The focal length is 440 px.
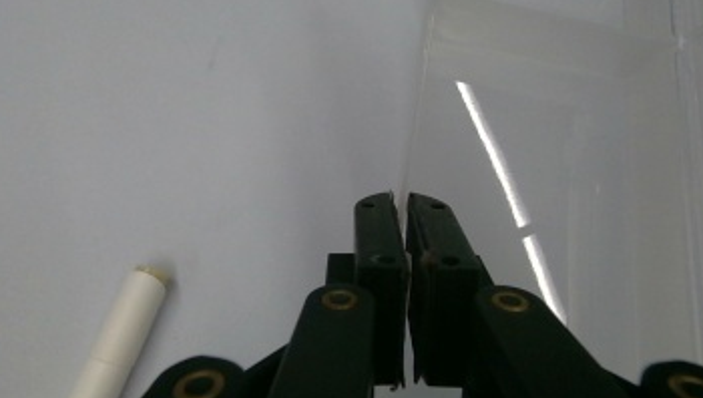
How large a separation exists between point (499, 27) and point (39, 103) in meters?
0.161

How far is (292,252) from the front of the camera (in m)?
0.154

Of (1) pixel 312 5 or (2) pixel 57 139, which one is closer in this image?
(2) pixel 57 139

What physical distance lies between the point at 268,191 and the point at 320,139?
1.14 inches

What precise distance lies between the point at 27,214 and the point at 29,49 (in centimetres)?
6.4

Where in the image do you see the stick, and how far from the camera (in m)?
(115,348), 0.132 m

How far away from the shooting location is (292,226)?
157 mm

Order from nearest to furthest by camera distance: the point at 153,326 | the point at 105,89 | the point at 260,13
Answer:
the point at 153,326 < the point at 105,89 < the point at 260,13

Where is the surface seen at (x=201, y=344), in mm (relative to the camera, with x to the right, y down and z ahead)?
(-48, 47, 140)

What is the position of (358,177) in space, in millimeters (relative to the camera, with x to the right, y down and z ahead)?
(3, -8, 167)

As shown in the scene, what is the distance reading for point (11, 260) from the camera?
0.139 metres

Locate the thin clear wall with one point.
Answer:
[573,145]

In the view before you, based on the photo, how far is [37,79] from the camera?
0.158m

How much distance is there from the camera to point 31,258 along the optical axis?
140 millimetres

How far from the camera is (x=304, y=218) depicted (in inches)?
6.24

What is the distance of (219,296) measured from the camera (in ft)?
0.477

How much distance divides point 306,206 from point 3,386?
10.5 centimetres

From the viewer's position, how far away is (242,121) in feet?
0.544

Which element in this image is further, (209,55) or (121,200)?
(209,55)
